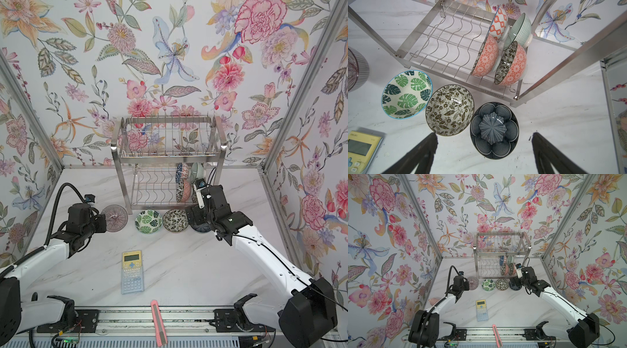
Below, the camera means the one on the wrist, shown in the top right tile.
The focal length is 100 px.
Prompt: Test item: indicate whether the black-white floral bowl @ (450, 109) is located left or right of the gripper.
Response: Should be left.

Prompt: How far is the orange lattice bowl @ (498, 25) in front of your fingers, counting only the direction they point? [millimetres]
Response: About 250 millimetres.

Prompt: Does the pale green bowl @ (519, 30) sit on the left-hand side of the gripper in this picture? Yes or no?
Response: no

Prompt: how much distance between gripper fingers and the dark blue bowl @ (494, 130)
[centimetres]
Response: Roughly 18.7 centimetres.

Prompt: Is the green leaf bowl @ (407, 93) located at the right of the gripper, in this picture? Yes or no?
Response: no

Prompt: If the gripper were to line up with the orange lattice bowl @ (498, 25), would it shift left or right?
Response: right

